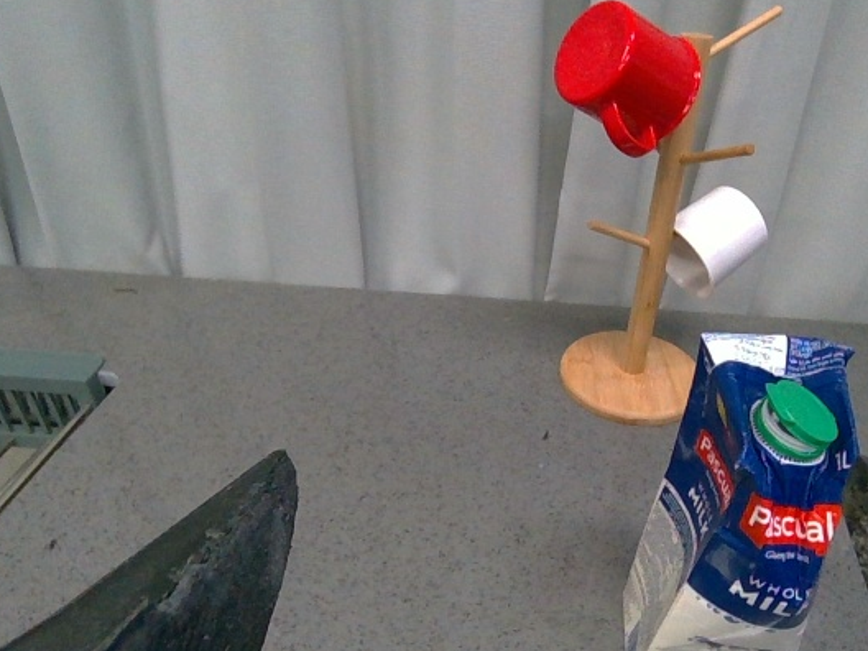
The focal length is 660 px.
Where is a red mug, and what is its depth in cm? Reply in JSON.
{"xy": [623, 68], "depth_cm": 39.1}
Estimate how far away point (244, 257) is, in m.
0.71
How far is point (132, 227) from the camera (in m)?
0.70
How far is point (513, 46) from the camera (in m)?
0.58
